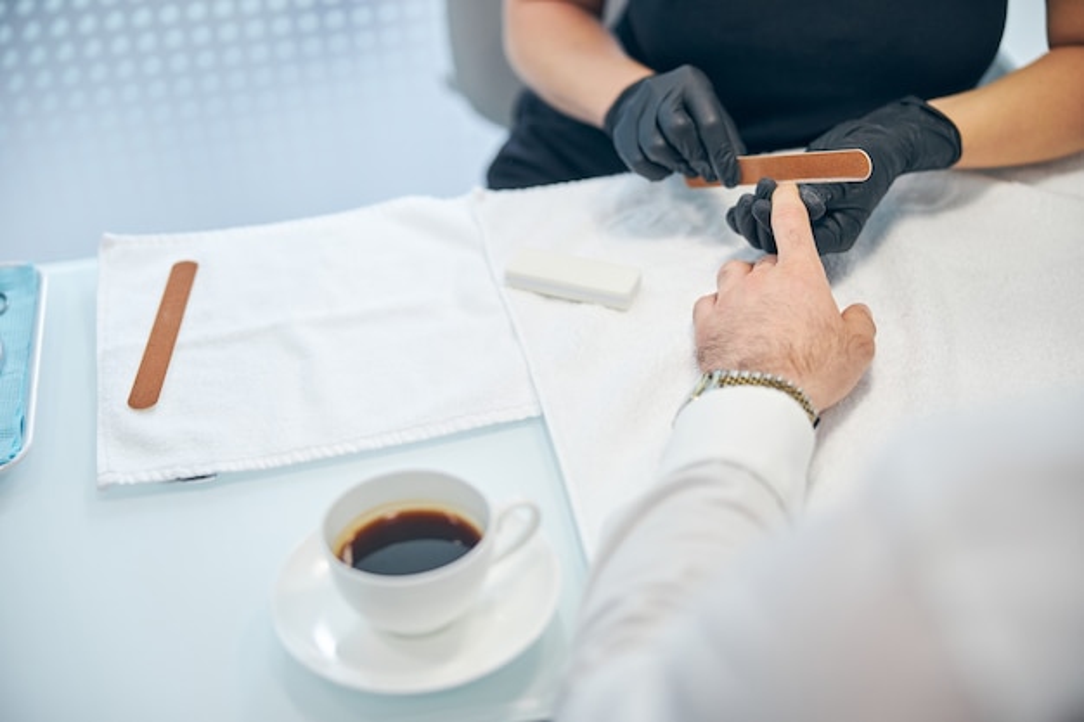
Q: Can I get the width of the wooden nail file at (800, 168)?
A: 0.02 m
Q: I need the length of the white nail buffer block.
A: 0.09 m
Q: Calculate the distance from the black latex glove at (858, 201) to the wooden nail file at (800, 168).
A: 0.05 m
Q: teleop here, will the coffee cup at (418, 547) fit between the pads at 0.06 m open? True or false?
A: false
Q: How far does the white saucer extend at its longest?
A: 0.15 m
